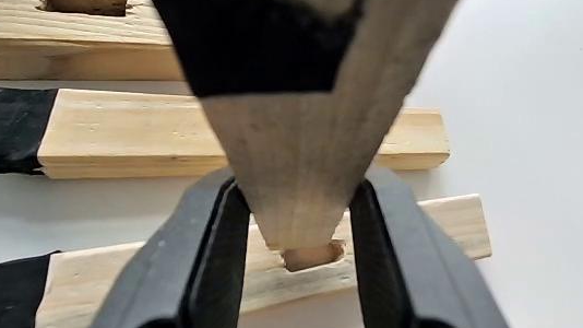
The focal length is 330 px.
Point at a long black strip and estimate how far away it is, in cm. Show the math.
Pixel: (8, 118)
Opposite edges: (10, 172), (13, 89)
Size in the image = √((13 − 10)² + (172 − 89)²) = 83 px
Physical size ≈ 3.5 cm
Distance = focal length × physical size ÷ size in the image = 330 × 3.5 ÷ 83 = 13.9 cm
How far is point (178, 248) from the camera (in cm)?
6.2
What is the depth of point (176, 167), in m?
0.149
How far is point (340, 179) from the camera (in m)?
0.070
